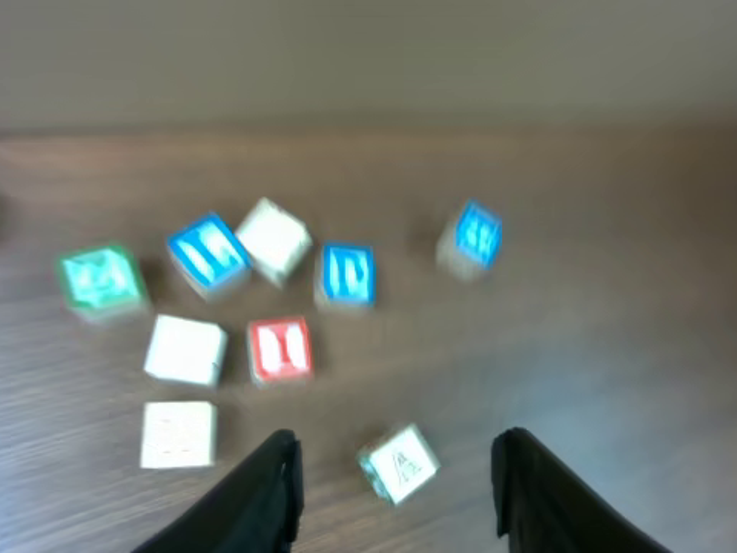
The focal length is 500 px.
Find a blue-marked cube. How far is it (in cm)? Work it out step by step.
Position in the image: (208, 252)
Opposite edges: (189, 226), (229, 286)
Apparent size = sqrt((229 - 189)**2 + (286 - 226)**2) = 72 px
Physical size ~ 3.9 cm
Distance from the camera = focal length * physical size / apparent size = 500 * 3.9 / 72 = 27.1 cm
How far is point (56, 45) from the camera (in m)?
0.237
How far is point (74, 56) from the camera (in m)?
0.246
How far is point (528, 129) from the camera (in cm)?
42.2
